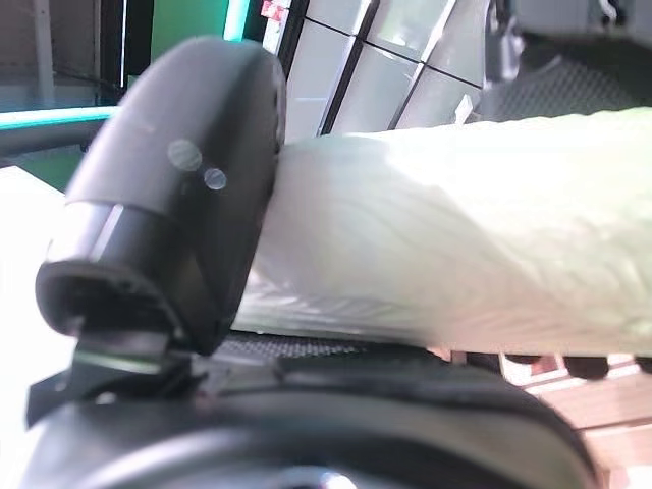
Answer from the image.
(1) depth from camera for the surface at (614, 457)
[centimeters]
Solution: It's roughly 32.2 centimeters from the lens.
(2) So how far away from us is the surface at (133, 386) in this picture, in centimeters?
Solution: Its depth is about 5.1 centimeters.
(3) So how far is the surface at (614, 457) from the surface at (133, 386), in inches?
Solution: It's about 19.9 inches.
